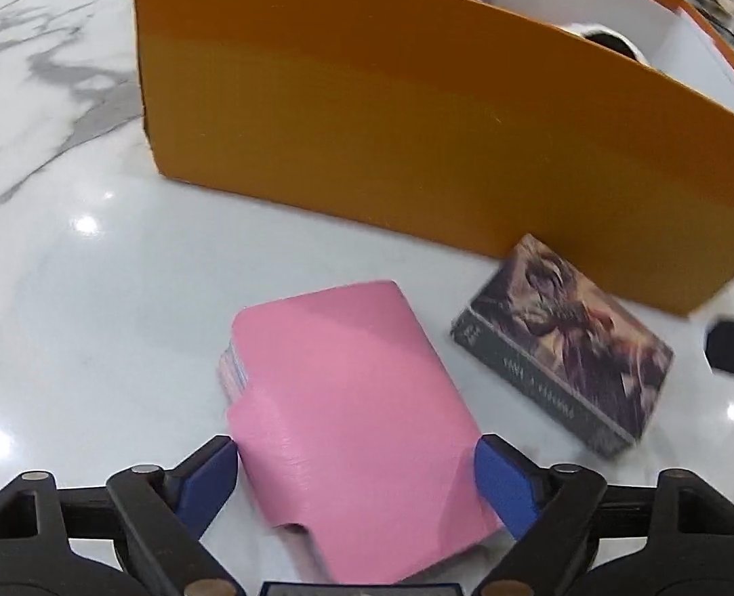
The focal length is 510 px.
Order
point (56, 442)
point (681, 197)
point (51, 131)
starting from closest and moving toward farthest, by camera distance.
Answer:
point (56, 442), point (681, 197), point (51, 131)

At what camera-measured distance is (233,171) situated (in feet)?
0.704

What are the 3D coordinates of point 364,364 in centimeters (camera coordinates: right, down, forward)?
(-0.1, 2.1, 16.2)

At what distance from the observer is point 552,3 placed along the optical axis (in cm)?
29.9

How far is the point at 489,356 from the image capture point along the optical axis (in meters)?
0.193

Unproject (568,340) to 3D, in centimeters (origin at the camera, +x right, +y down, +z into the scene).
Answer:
(7.8, 1.6, 18.4)

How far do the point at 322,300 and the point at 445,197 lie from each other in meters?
0.072

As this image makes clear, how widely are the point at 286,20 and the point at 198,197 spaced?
0.325 feet

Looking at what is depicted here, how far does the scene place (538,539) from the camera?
72 millimetres

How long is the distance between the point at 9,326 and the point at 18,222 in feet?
0.197

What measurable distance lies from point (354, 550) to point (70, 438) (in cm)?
10.7

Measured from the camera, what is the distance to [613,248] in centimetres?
20.9

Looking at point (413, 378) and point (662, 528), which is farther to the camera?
point (413, 378)

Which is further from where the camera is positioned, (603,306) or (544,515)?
(603,306)

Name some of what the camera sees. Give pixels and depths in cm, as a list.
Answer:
- picture card box [568, 341]: 18.5 cm
- pink wallet [352, 415]: 15.0 cm
- orange box [426, 144]: 18.7 cm

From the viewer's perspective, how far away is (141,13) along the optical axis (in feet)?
0.506

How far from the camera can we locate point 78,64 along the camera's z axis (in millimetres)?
279

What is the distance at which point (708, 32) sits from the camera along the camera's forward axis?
0.240 metres
